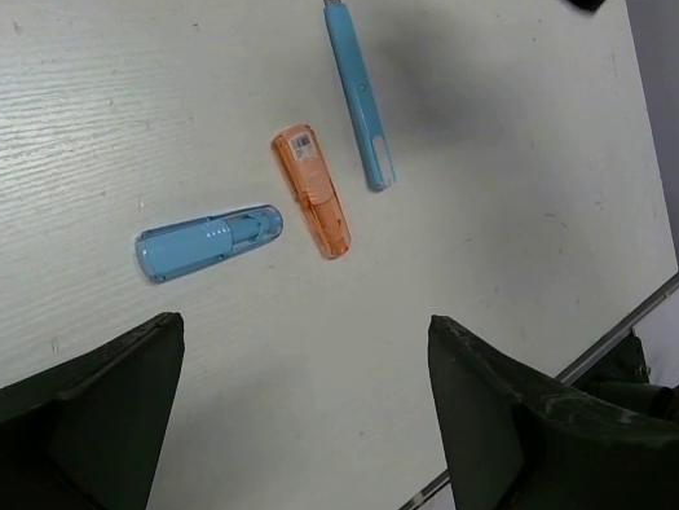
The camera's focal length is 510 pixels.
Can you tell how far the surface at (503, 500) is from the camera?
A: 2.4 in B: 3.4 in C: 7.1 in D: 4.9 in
B
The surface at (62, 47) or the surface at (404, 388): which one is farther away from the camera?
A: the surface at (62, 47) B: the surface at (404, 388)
B
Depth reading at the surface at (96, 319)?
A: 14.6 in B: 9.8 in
B
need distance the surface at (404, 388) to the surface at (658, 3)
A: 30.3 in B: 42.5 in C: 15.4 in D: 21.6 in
D
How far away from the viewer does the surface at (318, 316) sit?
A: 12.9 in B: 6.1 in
A
